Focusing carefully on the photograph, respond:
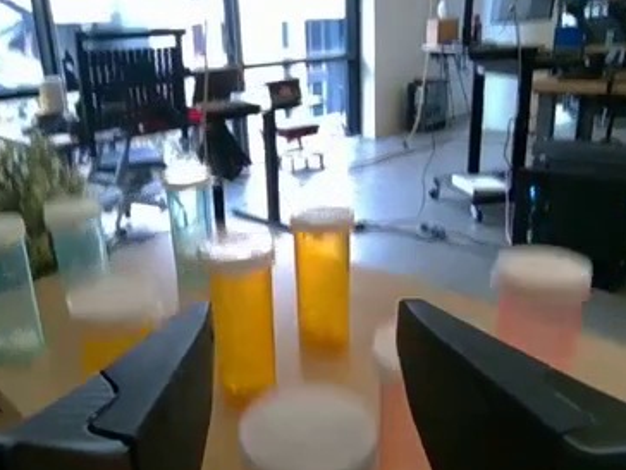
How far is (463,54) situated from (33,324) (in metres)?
3.31

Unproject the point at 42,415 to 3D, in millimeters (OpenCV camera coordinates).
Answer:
(-31, 21, 61)

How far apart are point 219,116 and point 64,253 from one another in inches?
95.35

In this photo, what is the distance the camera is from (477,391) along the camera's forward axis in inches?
3.09

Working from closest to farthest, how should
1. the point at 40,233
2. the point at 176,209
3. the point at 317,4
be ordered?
the point at 176,209 < the point at 40,233 < the point at 317,4

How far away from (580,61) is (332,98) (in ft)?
8.20

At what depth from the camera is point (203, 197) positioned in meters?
0.30

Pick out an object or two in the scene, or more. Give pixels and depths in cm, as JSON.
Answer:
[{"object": "white-capped bottle", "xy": [306, 439], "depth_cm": 10.4}]

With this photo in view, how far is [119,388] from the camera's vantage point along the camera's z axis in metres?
0.07

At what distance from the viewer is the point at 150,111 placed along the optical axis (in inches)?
91.15

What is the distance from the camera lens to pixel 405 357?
10.5 cm

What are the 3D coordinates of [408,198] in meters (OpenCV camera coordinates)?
(0.619, -0.240, 3.762)

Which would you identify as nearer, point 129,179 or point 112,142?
point 112,142

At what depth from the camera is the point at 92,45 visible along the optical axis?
84.20 inches

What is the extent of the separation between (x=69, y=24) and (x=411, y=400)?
383.0 centimetres

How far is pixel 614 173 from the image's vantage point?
2502 millimetres

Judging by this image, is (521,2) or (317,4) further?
(317,4)

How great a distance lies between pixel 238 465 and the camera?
180 millimetres
